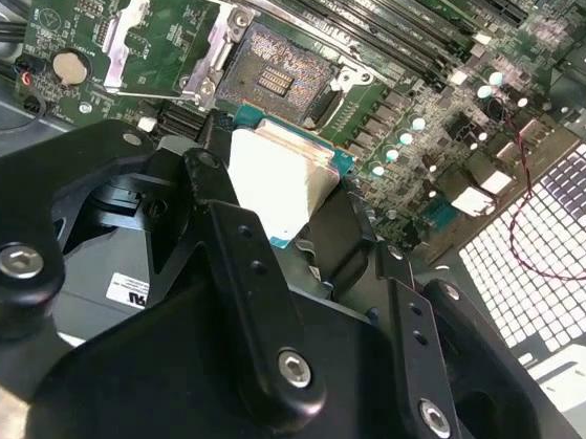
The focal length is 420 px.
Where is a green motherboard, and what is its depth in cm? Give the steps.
Location: (396, 48)
Edges: (42, 93), (547, 93)
Size in pixels = 547 - 42 = 505 px
Physical size: about 31.8 cm
Distance = focal length * physical size / size in pixels = 420 * 31.8 / 505 = 26.4 cm
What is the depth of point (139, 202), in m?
0.104
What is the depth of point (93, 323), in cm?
18.3
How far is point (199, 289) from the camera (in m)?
0.077
